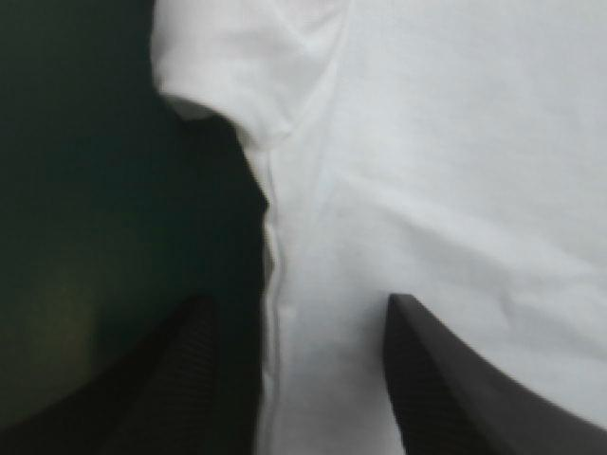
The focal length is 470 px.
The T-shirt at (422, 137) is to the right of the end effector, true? yes
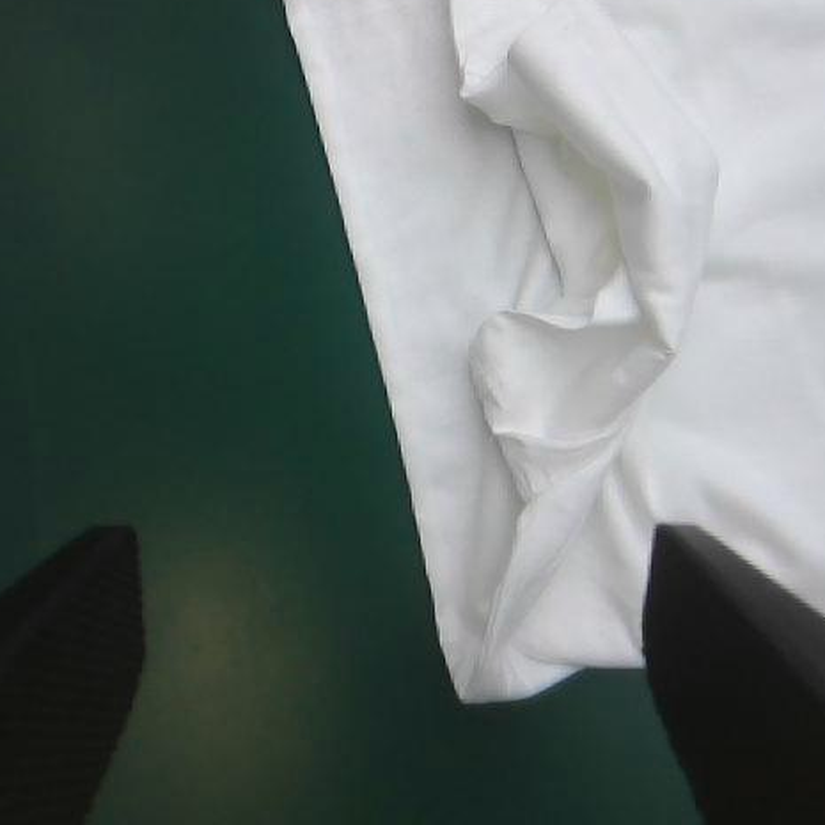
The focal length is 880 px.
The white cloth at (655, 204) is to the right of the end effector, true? yes
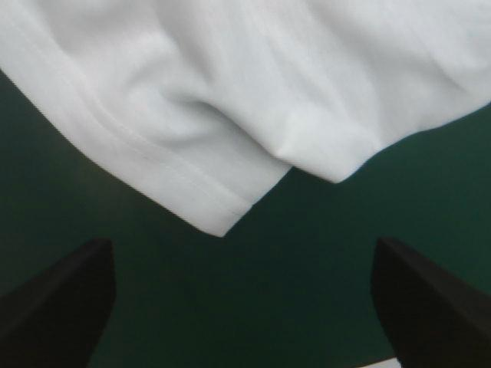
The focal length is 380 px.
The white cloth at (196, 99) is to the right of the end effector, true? no
